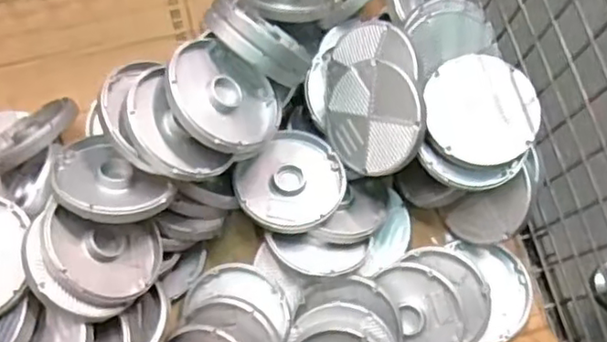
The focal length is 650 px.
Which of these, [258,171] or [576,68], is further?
[258,171]

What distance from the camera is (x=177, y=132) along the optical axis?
2.410ft

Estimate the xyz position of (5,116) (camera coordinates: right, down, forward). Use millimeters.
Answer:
(-421, -77, 911)

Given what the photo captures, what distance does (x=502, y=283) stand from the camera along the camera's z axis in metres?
0.869

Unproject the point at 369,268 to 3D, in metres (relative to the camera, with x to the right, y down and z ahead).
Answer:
(0.088, 0.130, 0.865)

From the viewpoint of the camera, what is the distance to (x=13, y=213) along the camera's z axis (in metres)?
0.726

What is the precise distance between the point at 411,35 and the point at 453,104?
9.8 centimetres

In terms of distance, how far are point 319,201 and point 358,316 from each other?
0.149m

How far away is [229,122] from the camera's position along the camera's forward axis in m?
0.731

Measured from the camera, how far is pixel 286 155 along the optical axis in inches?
33.63

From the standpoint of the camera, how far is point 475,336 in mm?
823

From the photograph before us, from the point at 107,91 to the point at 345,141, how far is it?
29.7 centimetres

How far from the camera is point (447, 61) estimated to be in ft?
2.621

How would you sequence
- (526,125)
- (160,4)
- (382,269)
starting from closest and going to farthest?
(526,125), (382,269), (160,4)

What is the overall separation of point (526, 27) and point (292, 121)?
0.321 metres

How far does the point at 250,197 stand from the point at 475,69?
0.316 metres

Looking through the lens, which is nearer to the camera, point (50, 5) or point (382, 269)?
point (382, 269)

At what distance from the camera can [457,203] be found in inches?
34.53

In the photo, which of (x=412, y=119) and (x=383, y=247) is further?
(x=383, y=247)

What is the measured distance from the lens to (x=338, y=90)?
0.834 metres

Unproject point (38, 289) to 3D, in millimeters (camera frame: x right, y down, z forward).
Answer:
(-276, 123, 669)

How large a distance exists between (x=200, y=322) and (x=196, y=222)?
0.126 metres

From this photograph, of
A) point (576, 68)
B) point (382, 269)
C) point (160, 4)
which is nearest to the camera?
point (576, 68)
